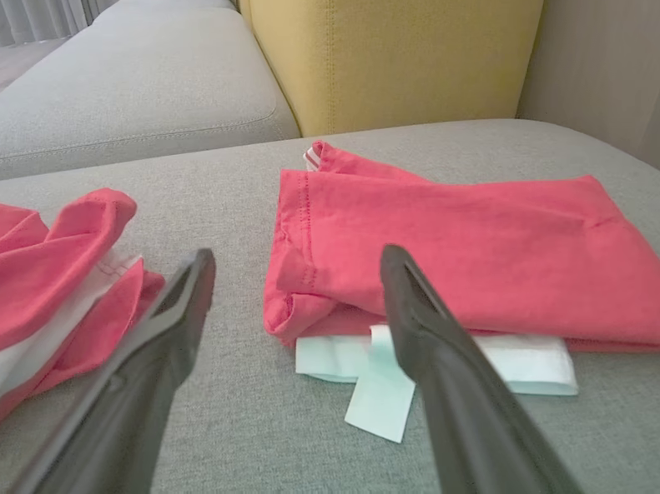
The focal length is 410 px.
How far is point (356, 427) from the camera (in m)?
0.177
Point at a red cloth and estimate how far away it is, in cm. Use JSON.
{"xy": [541, 266], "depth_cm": 21.4}
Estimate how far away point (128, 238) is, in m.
0.289
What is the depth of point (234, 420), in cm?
18.3
